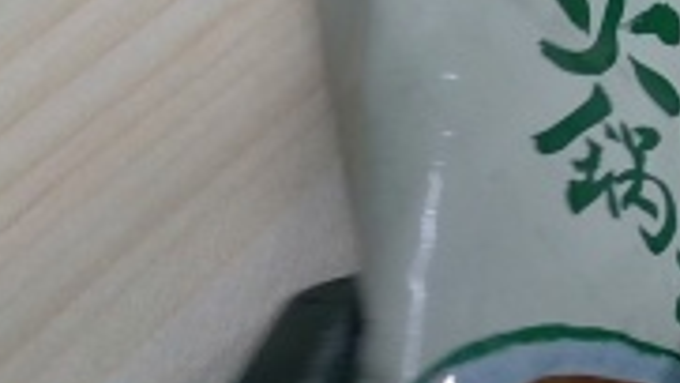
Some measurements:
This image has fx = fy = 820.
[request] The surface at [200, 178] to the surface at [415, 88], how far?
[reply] 4.3 centimeters.
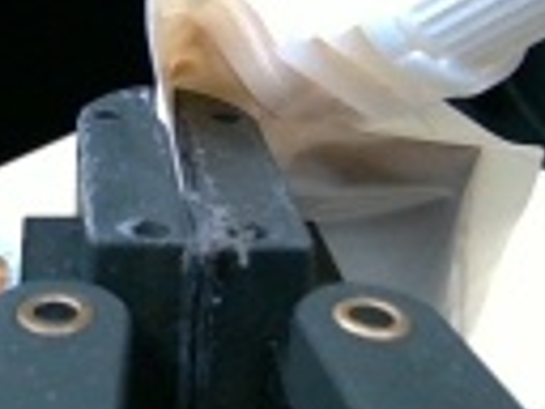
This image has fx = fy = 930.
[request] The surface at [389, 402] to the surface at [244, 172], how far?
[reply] 3.0 centimeters.
